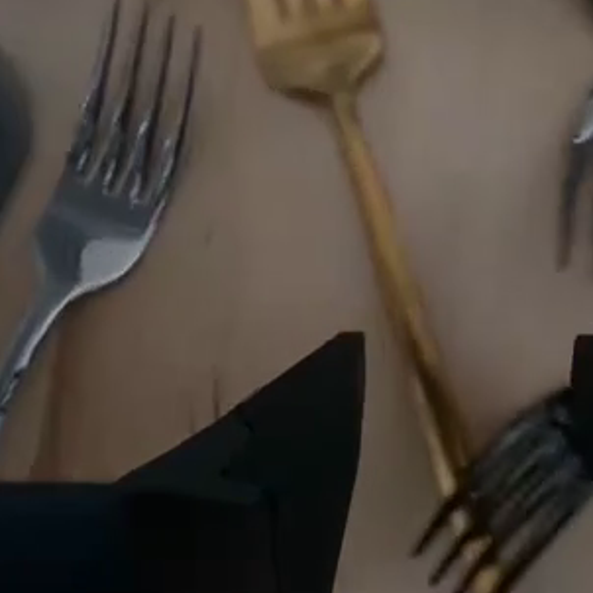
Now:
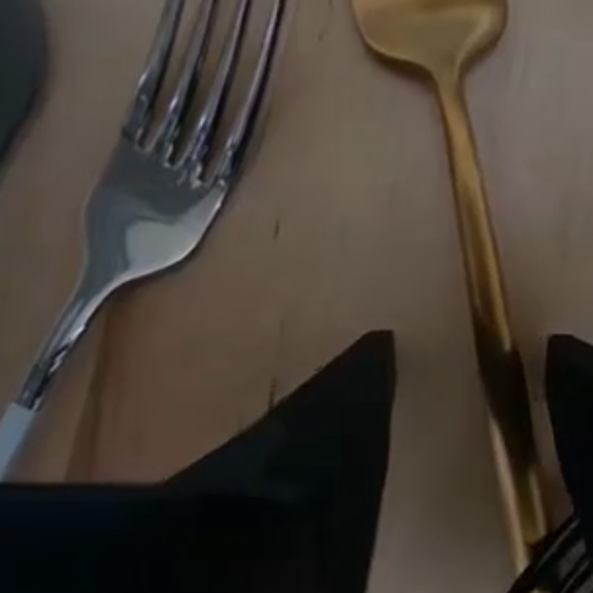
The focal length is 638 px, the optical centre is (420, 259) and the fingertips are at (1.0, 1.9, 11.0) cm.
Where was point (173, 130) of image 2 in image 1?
[110, 160]
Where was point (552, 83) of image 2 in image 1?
[426, 96]
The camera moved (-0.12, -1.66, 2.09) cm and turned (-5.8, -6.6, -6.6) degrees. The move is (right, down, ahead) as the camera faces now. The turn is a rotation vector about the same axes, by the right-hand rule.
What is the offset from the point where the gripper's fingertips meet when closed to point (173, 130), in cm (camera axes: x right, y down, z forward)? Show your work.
Same point in image 1: (110, 160)
Lens distortion: small
Without the rotation = (110, 160) rotated by (5.8, 6.6, 6.6) degrees = (207, 69)
Disparity in y = 69 - 130 = -61 px
Pixels from centre = 69 - 259 = -190 px
Depth = (focal length × move down - pixels from centre × move ahead) / disparity = (638 × (-1.66) - (-190) × 2.09) / (-61) = (-1059.08 - (-397.1)) / (-61) = -661.98 / (-61) = 10.9 cm
Right of the camera = (x - centre x) × depth / focal length = (173 - 420) × 10.9 / 638 = -4.2 cm
Down from the camera = (y - centre y) × depth / focal length = (130 - 259) × 10.9 / 638 = -2.2 cm
From the fingertips = (right, down, depth) - fingertips = (-4.2, -2.2, 10.9) - (1.0, 1.9, 11.0) = (-5.2, -4.1, -0.1) cm
Between the fingers? no
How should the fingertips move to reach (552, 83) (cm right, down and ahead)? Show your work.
Same point in image 1: (426, 96)
Lens distortion: small
Without the rotation = (426, 96) rotated by (5.8, 6.6, 6.6) degrees = (525, 29)
Disparity in y = 29 - 83 = -54 px
Pixels from centre = 29 - 259 = -230 px
Depth = (focal length × move down - pixels from centre × move ahead) / disparity = (638 × (-1.66) - (-230) × 2.09) / (-54) = (-1059.08 - (-480.7)) / (-54) = -578.38 / (-54) = 10.7 cm
Right of the camera = (x - centre x) × depth / focal length = (552 - 420) × 10.7 / 638 = 2.2 cm
Down from the camera = (y - centre y) × depth / focal length = (83 - 259) × 10.7 / 638 = -3.0 cm
From the fingertips = (right, down, depth) - fingertips = (2.2, -3.0, 10.7) - (1.0, 1.9, 11.0) = (1.2, -4.9, -0.3) cm
Between the fingers? no
